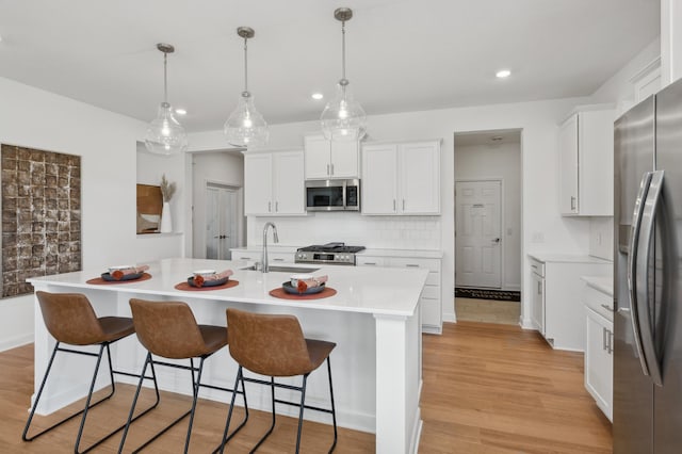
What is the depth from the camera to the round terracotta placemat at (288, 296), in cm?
191.9
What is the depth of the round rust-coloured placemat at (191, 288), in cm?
210.9
